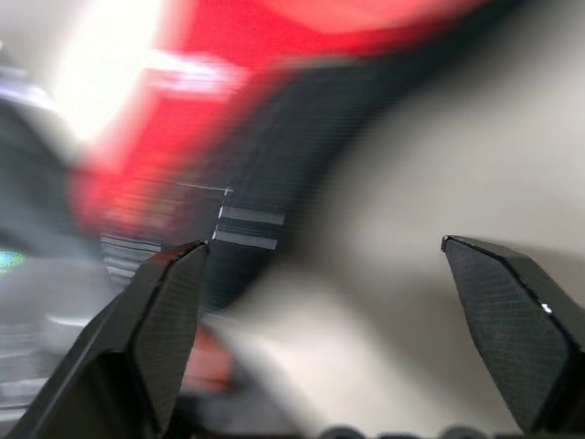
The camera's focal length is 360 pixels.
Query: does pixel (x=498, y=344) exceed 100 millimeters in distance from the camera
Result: Nope.
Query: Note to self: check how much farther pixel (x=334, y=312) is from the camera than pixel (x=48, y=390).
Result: 64 millimeters.
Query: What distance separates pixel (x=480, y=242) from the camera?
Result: 92 millimeters.
